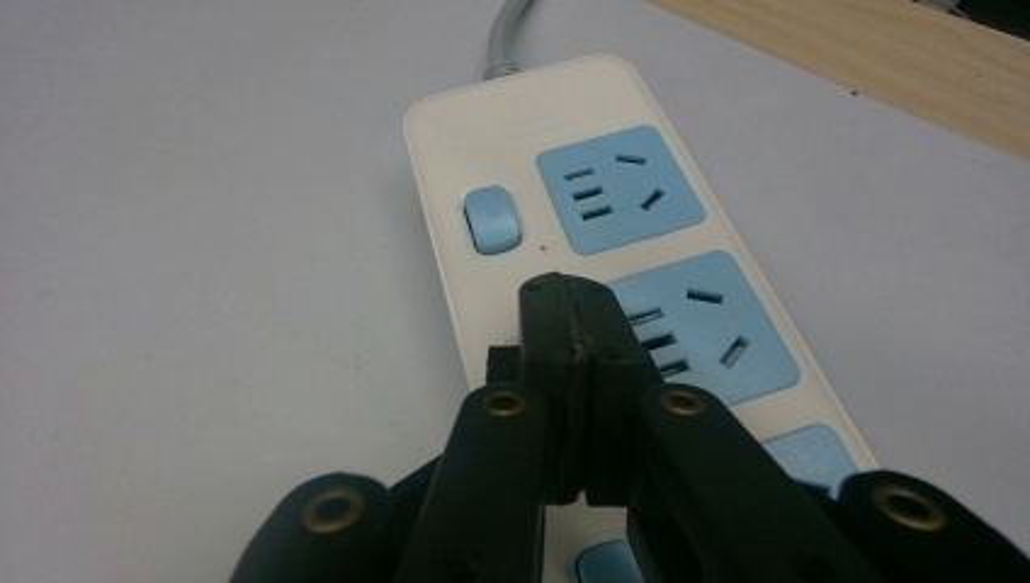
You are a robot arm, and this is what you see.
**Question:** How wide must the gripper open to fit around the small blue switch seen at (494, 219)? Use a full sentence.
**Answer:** The width across the small blue switch seen at (494, 219) works out to 0.5 inches.

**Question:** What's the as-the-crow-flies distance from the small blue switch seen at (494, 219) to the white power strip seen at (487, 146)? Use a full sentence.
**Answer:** Measured point to point, the small blue switch seen at (494, 219) and the white power strip seen at (487, 146) are 1.0 inches apart.

